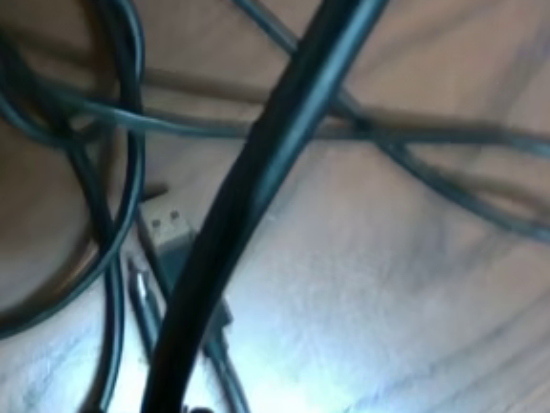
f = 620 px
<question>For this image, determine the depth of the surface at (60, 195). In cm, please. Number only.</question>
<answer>16.0</answer>
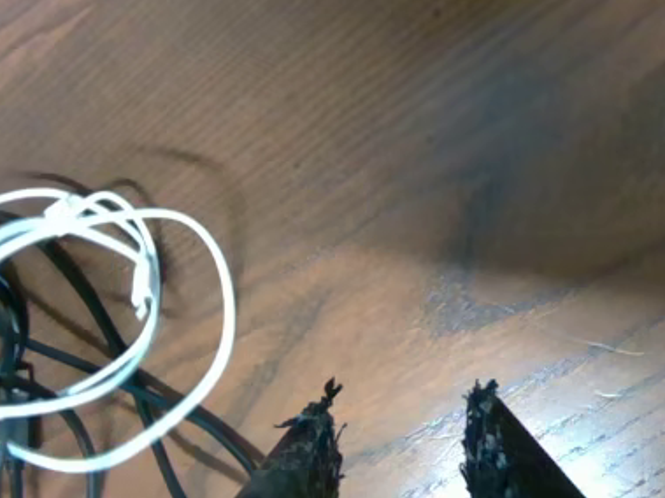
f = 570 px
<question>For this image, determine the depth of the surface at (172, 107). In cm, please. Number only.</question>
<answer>26.0</answer>
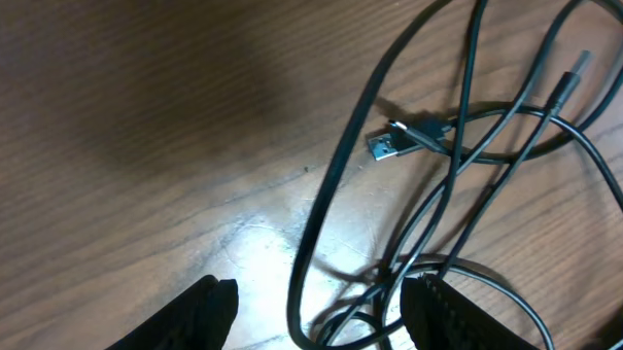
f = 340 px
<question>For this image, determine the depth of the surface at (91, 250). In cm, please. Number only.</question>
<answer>16.9</answer>
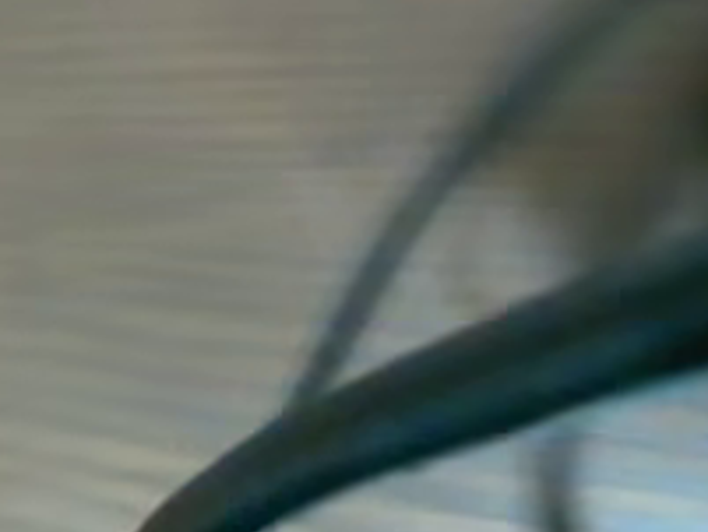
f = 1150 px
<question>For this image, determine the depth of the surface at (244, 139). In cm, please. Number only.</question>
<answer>23.5</answer>
